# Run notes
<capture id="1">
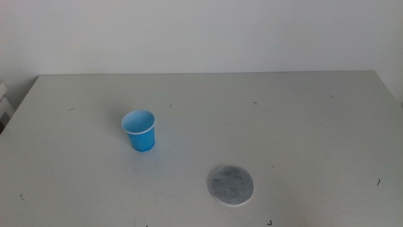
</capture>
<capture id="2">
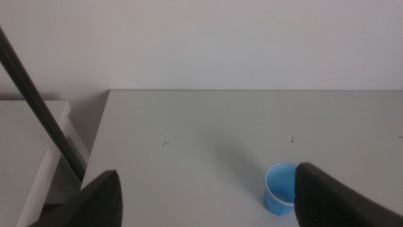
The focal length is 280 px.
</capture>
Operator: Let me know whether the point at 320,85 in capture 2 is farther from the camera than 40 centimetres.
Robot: yes
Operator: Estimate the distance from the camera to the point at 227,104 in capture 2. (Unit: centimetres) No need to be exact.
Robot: 64 centimetres
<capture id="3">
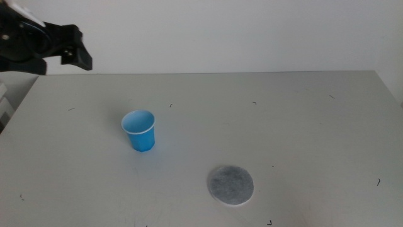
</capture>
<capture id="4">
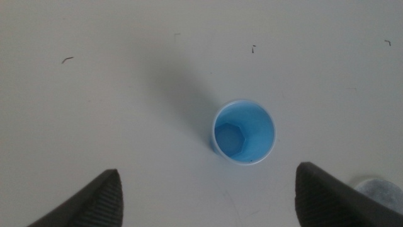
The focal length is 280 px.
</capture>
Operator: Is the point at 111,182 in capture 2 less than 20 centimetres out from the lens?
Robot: yes
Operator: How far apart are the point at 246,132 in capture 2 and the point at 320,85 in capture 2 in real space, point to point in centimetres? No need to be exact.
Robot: 22 centimetres
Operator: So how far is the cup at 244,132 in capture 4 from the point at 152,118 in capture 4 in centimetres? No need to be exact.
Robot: 12 centimetres
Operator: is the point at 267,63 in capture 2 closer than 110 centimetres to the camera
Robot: yes
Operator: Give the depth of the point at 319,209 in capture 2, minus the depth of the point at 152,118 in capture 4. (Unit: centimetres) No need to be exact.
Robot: -27 centimetres
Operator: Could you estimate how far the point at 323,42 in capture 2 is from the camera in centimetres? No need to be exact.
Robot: 57 centimetres
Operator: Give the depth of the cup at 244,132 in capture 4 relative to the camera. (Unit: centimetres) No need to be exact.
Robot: 37 centimetres
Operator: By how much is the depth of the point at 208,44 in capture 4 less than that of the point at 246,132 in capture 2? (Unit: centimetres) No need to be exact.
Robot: 18 centimetres
